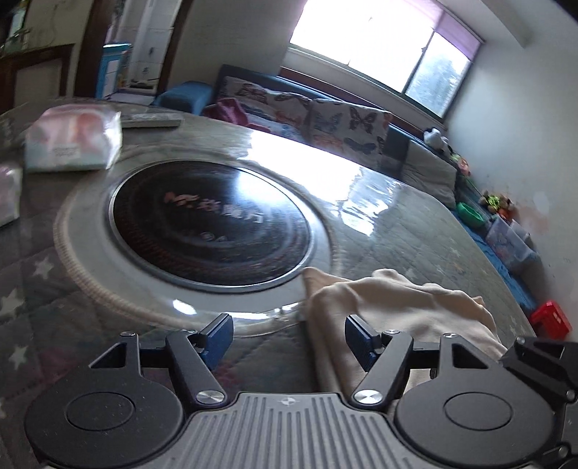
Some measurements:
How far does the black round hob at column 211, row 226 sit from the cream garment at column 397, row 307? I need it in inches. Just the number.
7.6
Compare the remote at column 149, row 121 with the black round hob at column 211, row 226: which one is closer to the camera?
black round hob
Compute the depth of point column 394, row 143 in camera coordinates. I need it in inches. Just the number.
78.2
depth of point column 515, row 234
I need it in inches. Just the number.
58.8
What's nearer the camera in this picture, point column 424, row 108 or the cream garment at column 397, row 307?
cream garment at column 397, row 307
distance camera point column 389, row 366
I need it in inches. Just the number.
2.8
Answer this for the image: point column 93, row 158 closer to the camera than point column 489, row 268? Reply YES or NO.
YES
